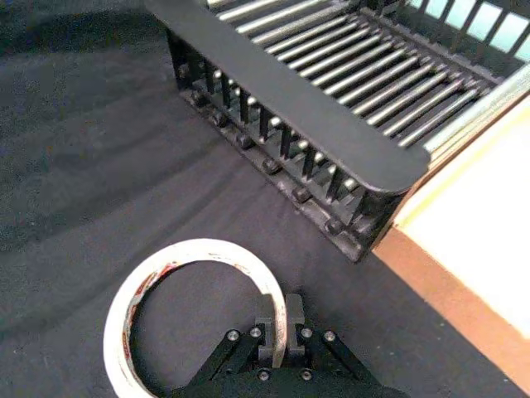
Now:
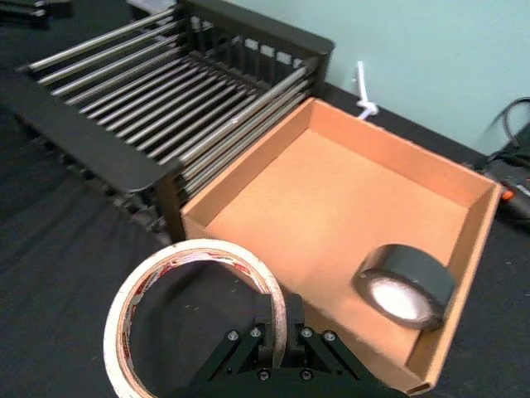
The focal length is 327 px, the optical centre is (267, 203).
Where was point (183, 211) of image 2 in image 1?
[396, 219]
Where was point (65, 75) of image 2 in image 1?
[234, 18]
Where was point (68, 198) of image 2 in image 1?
[222, 169]
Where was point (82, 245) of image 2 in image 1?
[241, 232]
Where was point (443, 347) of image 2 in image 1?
out of view
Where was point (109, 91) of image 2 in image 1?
[266, 46]
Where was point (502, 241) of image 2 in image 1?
out of view
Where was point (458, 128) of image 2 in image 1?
out of view
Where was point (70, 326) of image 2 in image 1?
hidden
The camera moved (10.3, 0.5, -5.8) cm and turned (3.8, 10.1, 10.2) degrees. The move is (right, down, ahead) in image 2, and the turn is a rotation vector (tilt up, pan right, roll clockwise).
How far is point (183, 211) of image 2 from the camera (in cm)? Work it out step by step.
In image 1: (396, 219)
Lens distortion: small
With the camera's turn undone = (396, 219) rotated by (-3.8, -10.1, -10.2) degrees = (336, 222)
Disparity in x = 336 - 183 = 153 px
Pixels from centre = 336 - 267 = 69 px
Depth = (focal length · move right - pixels from centre · move ahead) / disparity = (327 · 10.3 - 69 · (-5.8)) / 153 = (3368.1 - (-400.2)) / 153 = 3768.3 / 153 = 24.6 cm
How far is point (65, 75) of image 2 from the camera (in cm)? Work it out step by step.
In image 1: (234, 18)
Lens distortion: small
With the camera's turn undone = (234, 18) rotated by (-3.8, -10.1, -10.2) degrees = (145, 52)
Disparity in x = 145 - 65 = 80 px
Pixels from centre = 145 - 267 = -122 px
Depth = (focal length · move right - pixels from centre · move ahead) / disparity = (327 · 10.3 - (-122) · (-5.8)) / 80 = (3368.1 - 707.6) / 80 = 2660.5 / 80 = 33.3 cm
